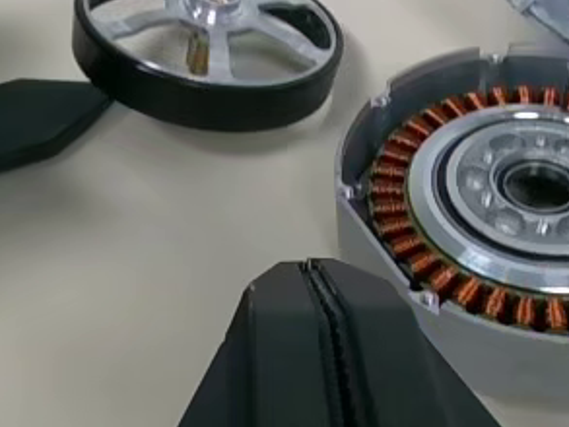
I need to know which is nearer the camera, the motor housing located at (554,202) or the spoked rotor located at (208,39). the motor housing
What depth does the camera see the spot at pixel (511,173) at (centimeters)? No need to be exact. about 19 cm
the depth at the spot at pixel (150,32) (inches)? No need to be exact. about 9 in
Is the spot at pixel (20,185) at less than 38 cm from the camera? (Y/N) Y
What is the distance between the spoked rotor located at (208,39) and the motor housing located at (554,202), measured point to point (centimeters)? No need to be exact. about 11 cm
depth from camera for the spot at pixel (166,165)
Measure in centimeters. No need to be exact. about 23 cm
